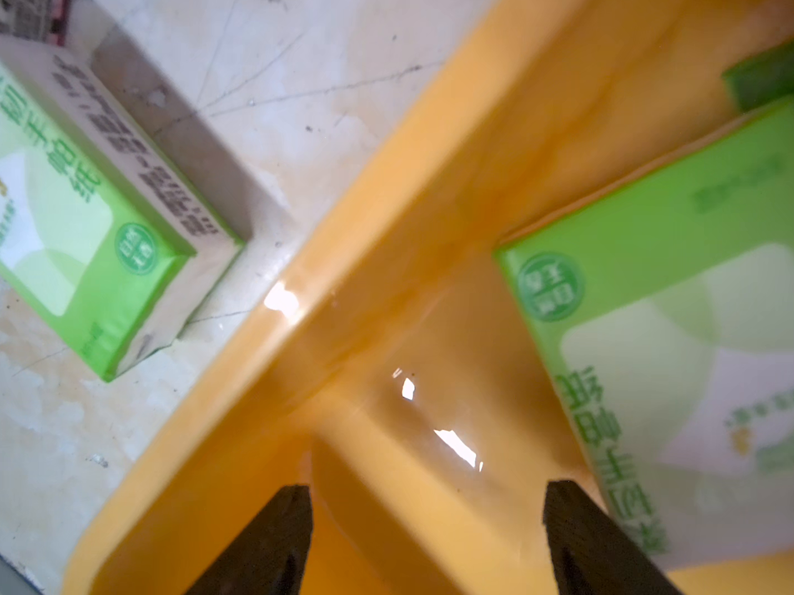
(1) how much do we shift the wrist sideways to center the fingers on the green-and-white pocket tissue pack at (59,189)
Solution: Left by 4 inches
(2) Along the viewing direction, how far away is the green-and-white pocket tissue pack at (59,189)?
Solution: 4 inches
